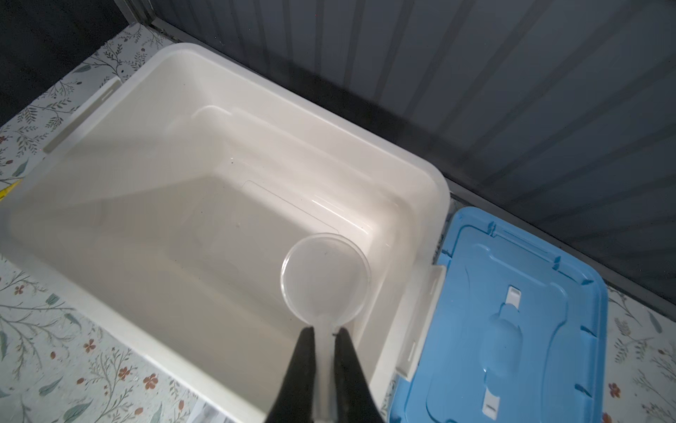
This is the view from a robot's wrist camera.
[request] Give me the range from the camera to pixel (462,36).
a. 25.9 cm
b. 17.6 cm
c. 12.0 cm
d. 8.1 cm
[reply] a.
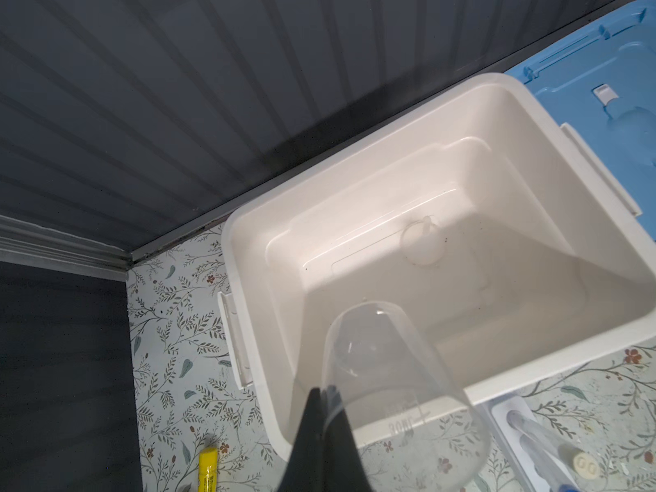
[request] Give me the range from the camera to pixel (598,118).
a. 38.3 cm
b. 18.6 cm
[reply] a.
